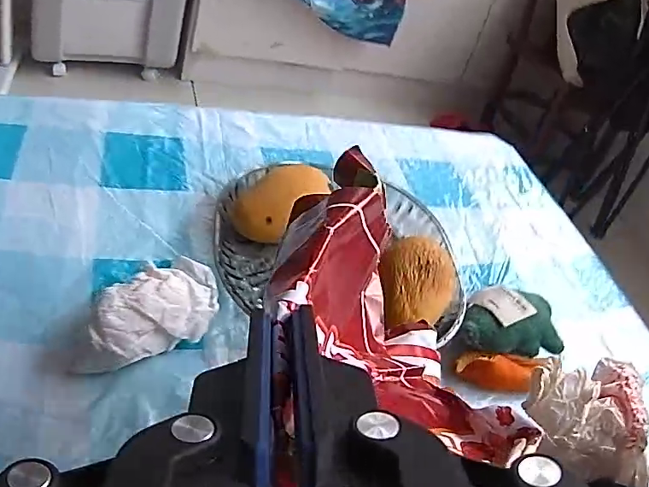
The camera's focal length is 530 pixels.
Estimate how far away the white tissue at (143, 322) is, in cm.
23.1
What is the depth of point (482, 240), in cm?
35.2
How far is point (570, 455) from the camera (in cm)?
15.1
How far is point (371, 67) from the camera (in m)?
1.36
